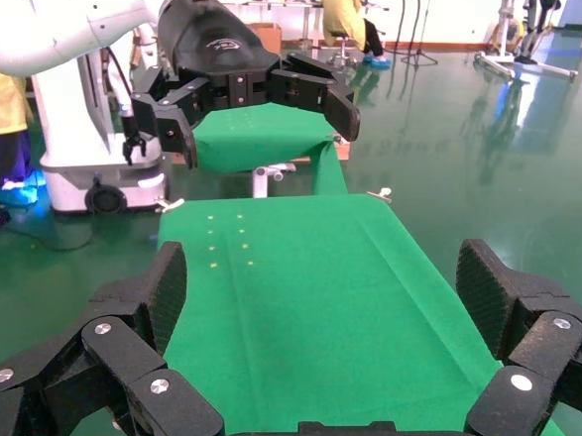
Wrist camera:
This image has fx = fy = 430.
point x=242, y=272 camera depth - 0.84 meters.
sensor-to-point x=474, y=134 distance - 3.05 meters.
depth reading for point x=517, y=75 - 4.36 meters.
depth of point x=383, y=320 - 0.75 meters.
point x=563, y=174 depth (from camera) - 2.55 meters.
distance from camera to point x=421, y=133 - 3.07 meters.
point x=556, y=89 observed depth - 3.98 meters.
